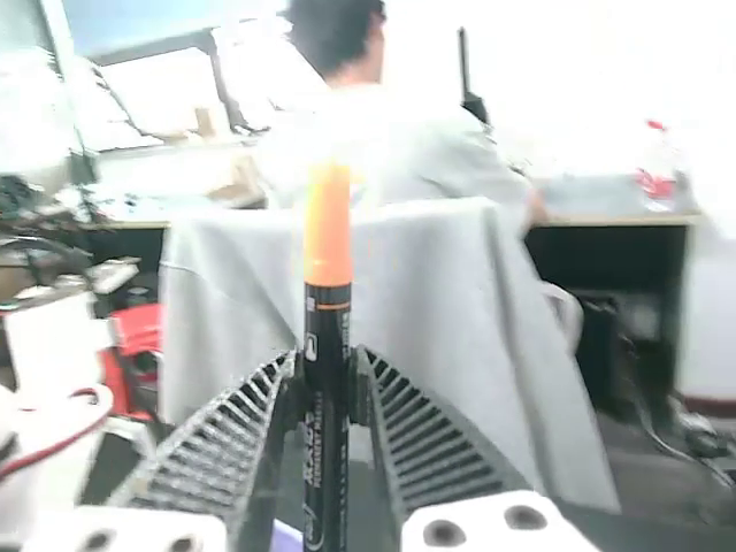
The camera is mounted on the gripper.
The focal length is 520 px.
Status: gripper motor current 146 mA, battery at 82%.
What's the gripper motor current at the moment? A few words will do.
It's 146 mA
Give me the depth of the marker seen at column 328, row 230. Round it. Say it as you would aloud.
Twelve centimetres.
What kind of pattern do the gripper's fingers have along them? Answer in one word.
Ribbed
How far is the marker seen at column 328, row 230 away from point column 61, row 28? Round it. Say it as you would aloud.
Two hundred ninety-four centimetres.
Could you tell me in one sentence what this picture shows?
A gripper holds an upright black marker with an orange cap, while behind it a person sits at a desk with their back to the camera and a grey cloth hangs over the chair.
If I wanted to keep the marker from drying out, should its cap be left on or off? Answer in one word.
On
